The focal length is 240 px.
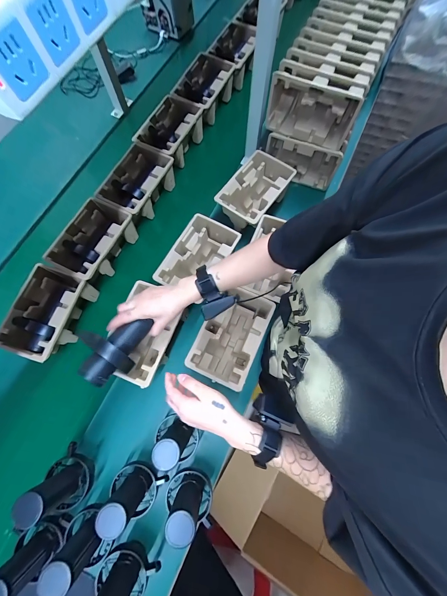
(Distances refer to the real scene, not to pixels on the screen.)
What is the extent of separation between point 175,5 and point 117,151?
1.819 ft

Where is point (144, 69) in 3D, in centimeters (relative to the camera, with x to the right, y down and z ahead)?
(-31.0, -89.4, 93.2)

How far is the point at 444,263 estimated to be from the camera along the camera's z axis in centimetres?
16.8

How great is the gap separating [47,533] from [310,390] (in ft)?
2.114

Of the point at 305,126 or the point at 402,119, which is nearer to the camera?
the point at 305,126

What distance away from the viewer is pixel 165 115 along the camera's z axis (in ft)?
2.634

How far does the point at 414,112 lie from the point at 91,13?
124.4 centimetres

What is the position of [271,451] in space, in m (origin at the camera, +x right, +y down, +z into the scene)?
(0.072, 0.229, 0.356)

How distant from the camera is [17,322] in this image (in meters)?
0.590

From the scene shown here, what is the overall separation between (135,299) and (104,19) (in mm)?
360

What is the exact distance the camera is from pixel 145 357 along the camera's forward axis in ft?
2.064

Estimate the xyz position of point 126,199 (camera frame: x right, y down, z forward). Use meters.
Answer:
(-0.281, -0.284, 0.689)

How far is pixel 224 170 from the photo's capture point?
42.42 inches

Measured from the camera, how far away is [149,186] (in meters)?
0.696

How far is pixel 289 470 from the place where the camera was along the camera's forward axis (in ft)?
1.175

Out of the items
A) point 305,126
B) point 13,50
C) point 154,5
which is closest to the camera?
point 13,50

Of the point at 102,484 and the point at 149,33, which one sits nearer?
the point at 102,484

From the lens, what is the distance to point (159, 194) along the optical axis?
788mm

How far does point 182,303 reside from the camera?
18.02 inches

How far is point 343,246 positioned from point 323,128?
0.606m

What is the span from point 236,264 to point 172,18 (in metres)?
1.120

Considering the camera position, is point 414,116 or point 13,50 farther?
point 414,116

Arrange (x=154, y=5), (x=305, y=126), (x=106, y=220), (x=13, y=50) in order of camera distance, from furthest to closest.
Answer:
1. (x=154, y=5)
2. (x=106, y=220)
3. (x=305, y=126)
4. (x=13, y=50)
